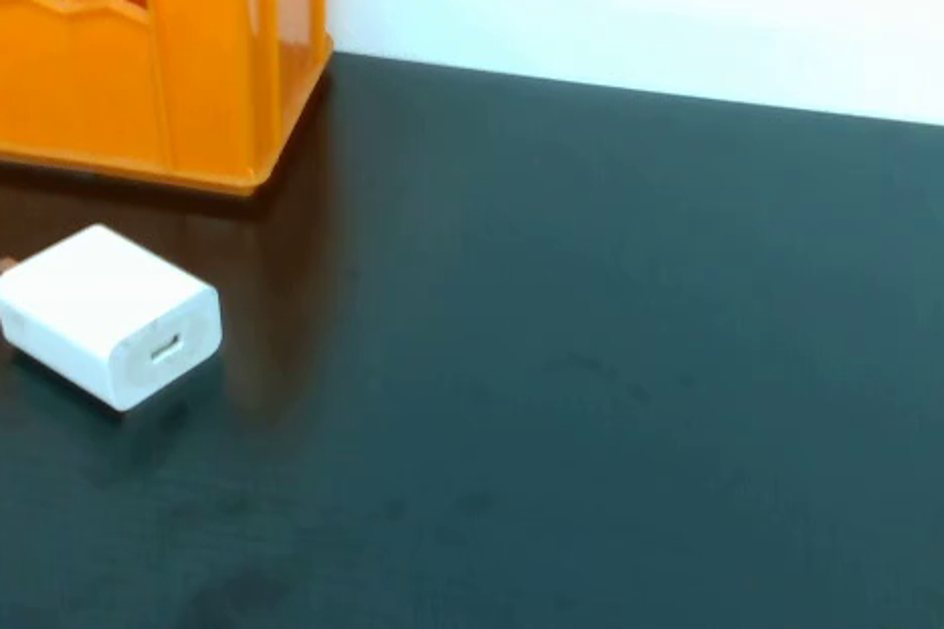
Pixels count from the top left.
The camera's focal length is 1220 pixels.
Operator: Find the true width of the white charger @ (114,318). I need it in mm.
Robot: 63 millimeters
